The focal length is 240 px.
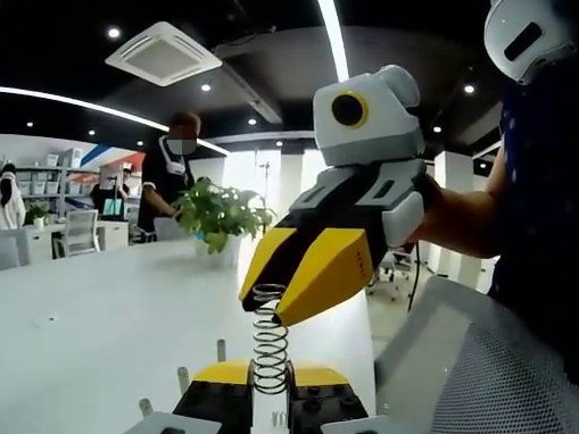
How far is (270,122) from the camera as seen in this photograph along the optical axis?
16.017 ft

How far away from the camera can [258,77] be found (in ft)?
10.89

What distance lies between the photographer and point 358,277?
10.0 cm

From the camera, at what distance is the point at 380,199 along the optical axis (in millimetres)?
119

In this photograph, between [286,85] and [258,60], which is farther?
[286,85]

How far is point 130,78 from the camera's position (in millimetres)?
2673

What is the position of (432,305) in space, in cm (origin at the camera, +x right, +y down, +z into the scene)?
(20.1, 11.5, 27.5)

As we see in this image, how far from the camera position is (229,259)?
2.784ft

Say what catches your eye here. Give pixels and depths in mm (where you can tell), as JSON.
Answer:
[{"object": "steel spring", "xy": [269, 347]}, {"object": "potted plant", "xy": [218, 214], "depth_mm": 807}]

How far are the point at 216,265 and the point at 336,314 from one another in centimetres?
50.7

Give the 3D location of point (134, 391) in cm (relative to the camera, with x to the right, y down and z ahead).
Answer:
(-18.9, 20.6, 18.9)

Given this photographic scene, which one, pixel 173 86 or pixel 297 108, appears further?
pixel 297 108

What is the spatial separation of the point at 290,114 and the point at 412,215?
4.90 metres

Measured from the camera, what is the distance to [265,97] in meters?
3.88

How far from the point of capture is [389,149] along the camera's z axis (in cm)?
15.1

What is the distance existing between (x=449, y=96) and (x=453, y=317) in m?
4.06

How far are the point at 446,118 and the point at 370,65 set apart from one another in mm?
2018

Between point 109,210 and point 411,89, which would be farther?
point 109,210
